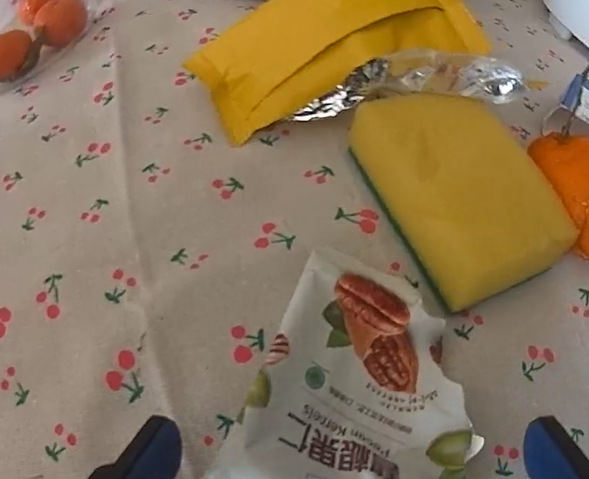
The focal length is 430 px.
Question: Guess how far the surface at <414, 61> is from the lens. Use mm. Return JSON.
Answer: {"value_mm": 162}

Question: Which has the larger distance to the camera, the surface at <310, 128> or the surface at <463, 478>? Return JSON.
Answer: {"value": "surface at <310, 128>"}

Question: I want to know how far the surface at <194, 153> is from the surface at <345, 375>. Use mm. Return JSON.
Answer: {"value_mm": 116}

Question: Which lies at the greater depth: the surface at <83, 137> or the surface at <423, 273>? Return JSON.
Answer: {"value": "surface at <83, 137>"}

Question: Please determine how far apart the surface at <423, 273> and the surface at <463, 478> are. Use mm. Return JSON.
Answer: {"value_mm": 78}

Question: Is the surface at <194, 153> in excess of 100 mm from the lens? Return JSON.
Answer: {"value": true}

